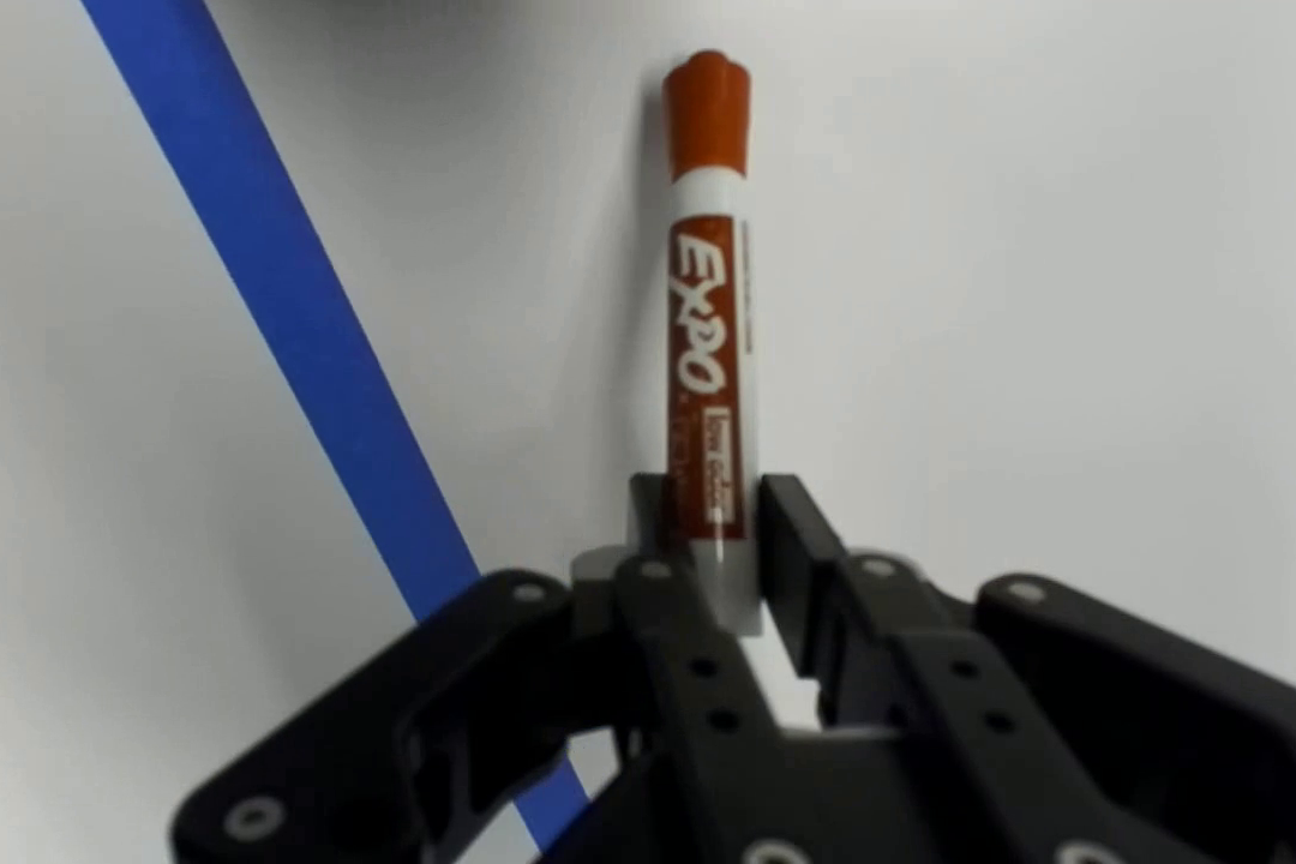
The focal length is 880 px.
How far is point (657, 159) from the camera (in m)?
0.206
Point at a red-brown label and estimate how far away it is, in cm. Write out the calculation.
Pixel: (702, 250)
Endpoints: (706, 216), (706, 538)
Size in the image = 538 - 216 = 322 px
Actual size ≈ 6.6 cm
Depth = focal length × actual size / size in the image = 880 × 6.6 / 322 = 18.0 cm
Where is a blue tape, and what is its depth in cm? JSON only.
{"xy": [163, 40], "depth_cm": 18.9}
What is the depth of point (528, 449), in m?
0.239
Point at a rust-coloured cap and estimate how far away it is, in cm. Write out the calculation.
Pixel: (707, 85)
Endpoints: (704, 51), (710, 166)
Size in the image = √((710 - 704)² + (166 - 51)²) = 115 px
Actual size ≈ 2.4 cm
Depth = focal length × actual size / size in the image = 880 × 2.4 / 115 = 18.4 cm
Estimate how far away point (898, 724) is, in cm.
10.0
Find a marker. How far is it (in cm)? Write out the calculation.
Pixel: (713, 394)
Endpoints: (668, 344), (752, 342)
Size in the image = √((752 - 668)² + (344 - 342)²) = 84 px
Actual size ≈ 1.7 cm
Depth = focal length × actual size / size in the image = 880 × 1.7 / 84 = 17.8 cm
